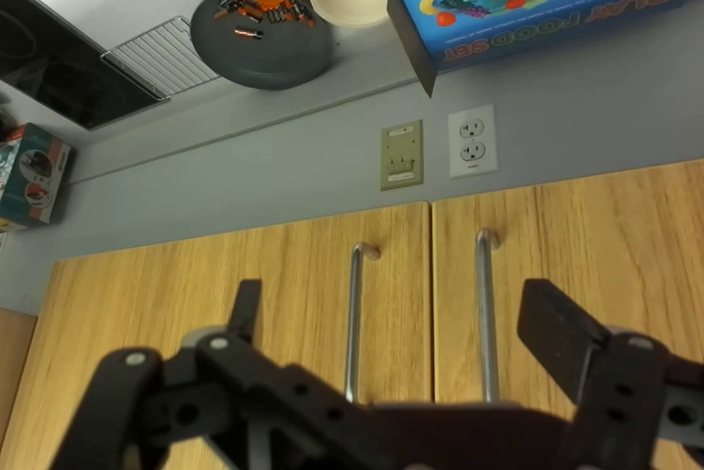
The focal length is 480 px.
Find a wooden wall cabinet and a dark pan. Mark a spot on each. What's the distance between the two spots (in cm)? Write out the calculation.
Wooden wall cabinet: at (300, 261), depth ~ 36.8 cm
Dark pan: at (260, 53), depth ~ 90.5 cm
Difference across the image ~ 37.1 cm
Depth difference = 90.5 - 36.8 = 53.7 cm
Distance = sqrt(difference across the image**2 + depth difference**2) = sqrt(37.1**2 + 53.7**2) = 65.3 cm
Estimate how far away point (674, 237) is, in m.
0.244
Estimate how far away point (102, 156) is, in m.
1.289
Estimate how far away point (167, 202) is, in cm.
108.7
